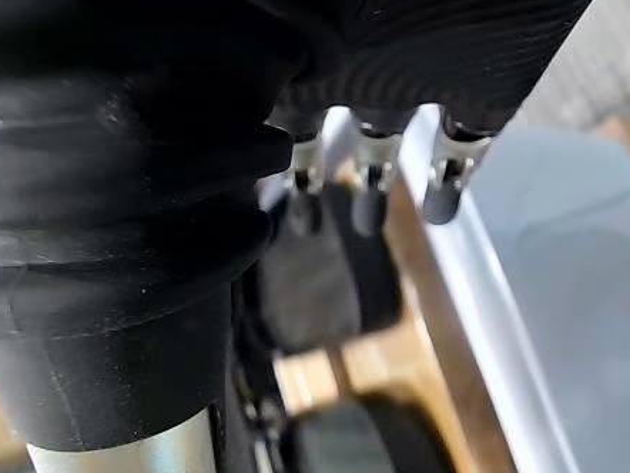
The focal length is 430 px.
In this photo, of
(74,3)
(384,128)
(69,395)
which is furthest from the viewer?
(384,128)

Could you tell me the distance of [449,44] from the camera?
72 mm

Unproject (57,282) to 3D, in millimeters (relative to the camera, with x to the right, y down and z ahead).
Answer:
(-33, 6, 55)

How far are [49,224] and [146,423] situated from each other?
0.04 m

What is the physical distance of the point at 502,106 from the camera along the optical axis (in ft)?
0.32

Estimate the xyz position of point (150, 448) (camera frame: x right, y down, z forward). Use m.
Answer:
(-0.029, 0.038, 0.073)

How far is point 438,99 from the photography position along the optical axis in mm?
94

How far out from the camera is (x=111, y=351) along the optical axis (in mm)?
62

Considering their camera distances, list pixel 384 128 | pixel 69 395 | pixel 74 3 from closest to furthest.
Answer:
pixel 74 3
pixel 69 395
pixel 384 128

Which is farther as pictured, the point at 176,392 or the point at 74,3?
the point at 176,392

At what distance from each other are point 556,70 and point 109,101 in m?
0.78

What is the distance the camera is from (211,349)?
0.07 m

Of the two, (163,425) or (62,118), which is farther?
(163,425)

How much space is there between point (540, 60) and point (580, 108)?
69.5 centimetres

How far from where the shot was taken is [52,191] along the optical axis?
4.9 cm

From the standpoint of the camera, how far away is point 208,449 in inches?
3.31

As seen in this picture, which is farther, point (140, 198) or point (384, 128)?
point (384, 128)

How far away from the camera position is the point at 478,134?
0.12 meters

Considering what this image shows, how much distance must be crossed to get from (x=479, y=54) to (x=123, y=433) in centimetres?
8.8

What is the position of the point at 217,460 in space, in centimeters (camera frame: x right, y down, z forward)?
(-2.1, 4.9, 8.9)

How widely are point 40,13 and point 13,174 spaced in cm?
1.7

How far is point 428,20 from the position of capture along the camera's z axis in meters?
0.07
